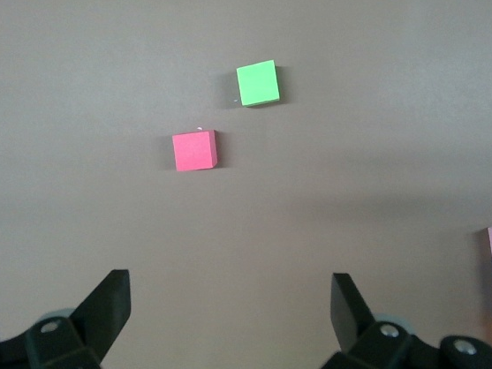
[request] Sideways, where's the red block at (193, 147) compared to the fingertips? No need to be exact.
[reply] left: 9cm
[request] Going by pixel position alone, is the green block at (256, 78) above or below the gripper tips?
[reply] above
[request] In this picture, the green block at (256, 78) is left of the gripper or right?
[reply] right
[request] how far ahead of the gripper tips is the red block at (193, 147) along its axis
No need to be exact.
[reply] 40cm
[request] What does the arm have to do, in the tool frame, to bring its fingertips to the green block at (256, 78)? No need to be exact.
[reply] right: 2cm, up: 16cm and forward: 39cm
